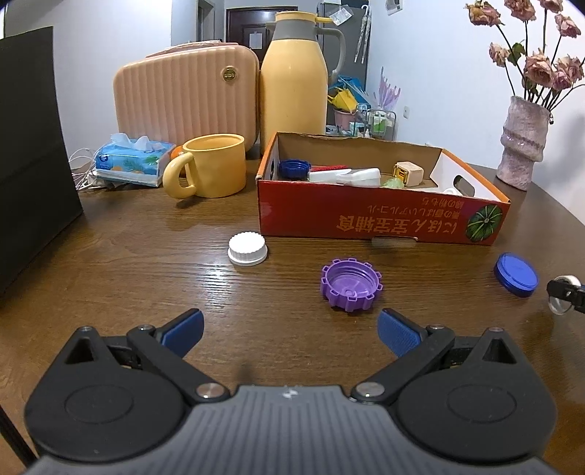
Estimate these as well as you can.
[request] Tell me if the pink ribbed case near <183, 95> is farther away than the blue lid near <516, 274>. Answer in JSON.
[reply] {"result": true}
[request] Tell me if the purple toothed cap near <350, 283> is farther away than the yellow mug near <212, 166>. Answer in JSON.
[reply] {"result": false}
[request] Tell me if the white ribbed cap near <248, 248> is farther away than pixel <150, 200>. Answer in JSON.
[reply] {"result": false}
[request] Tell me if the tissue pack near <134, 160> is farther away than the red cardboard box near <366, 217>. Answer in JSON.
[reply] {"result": true}
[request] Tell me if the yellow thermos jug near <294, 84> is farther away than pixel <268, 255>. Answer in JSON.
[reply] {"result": true}
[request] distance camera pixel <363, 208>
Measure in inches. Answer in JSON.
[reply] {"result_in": 11.2}
